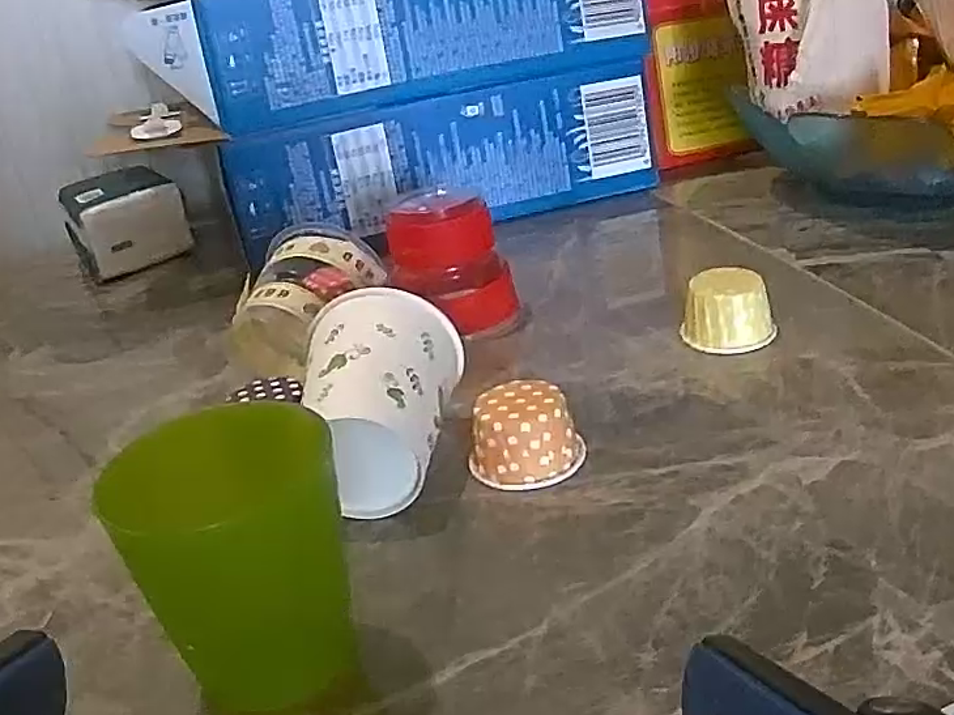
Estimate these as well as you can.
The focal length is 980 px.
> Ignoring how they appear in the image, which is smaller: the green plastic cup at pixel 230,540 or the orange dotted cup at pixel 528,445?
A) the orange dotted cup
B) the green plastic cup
A) the orange dotted cup
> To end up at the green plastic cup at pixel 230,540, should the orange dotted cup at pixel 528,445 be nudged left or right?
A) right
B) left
B) left
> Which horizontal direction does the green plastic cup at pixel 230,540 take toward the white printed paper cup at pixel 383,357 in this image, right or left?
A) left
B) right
B) right
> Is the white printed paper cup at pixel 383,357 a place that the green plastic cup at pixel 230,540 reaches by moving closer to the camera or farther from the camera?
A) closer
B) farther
B) farther
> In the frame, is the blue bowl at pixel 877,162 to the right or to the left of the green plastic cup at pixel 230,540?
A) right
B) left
A) right
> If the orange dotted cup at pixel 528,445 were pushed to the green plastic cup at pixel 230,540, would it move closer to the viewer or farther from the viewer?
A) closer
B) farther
A) closer
